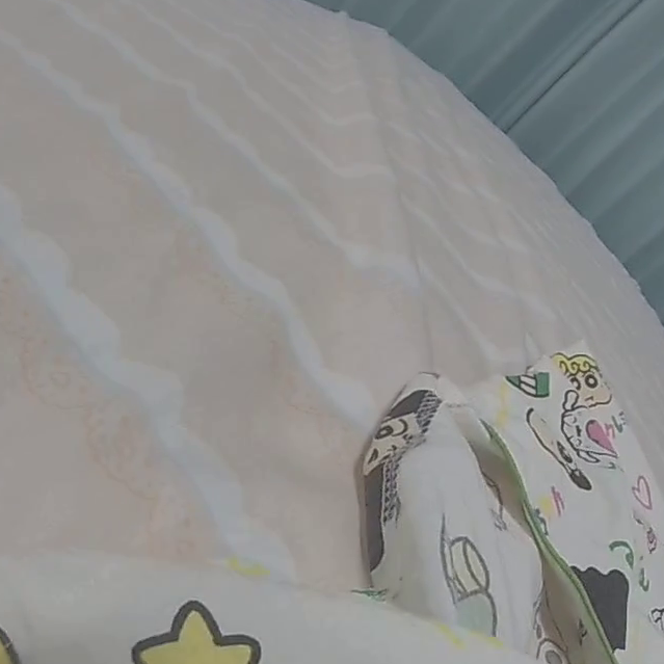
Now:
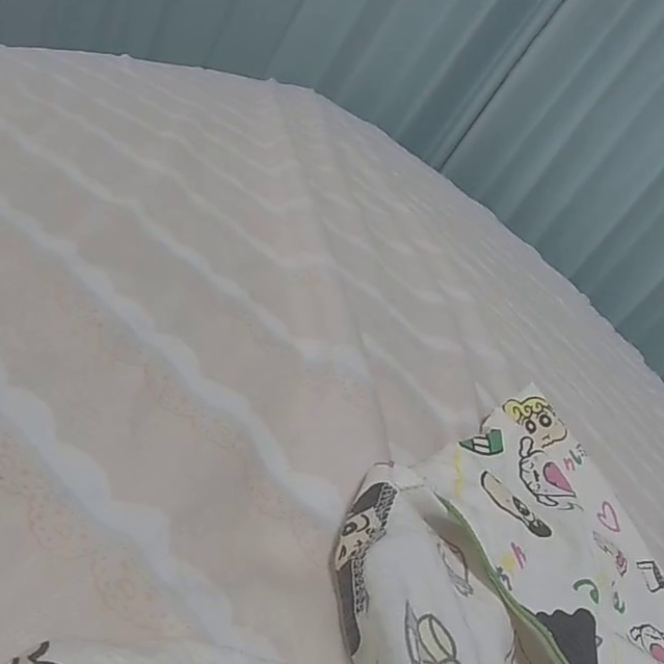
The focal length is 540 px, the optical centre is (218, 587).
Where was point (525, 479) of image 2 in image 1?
[566, 431]
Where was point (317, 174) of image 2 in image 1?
[381, 103]
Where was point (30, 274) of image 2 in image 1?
[64, 129]
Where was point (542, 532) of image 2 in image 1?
[583, 484]
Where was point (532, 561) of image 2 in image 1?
[570, 511]
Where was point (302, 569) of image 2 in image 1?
[326, 470]
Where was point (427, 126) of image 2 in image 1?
[498, 87]
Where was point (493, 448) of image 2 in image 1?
[539, 390]
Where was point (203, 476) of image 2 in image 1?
[227, 351]
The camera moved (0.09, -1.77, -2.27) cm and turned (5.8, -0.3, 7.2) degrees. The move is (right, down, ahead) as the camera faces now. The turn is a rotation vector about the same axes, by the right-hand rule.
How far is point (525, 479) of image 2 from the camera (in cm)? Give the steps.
Same point in image 1: (566, 431)
Lens distortion: too large to triangulate
Depth ≈ 26.6 cm
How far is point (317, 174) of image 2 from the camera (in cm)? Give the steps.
Same point in image 1: (381, 103)
Lens distortion: too large to triangulate
Depth ≈ 47.9 cm
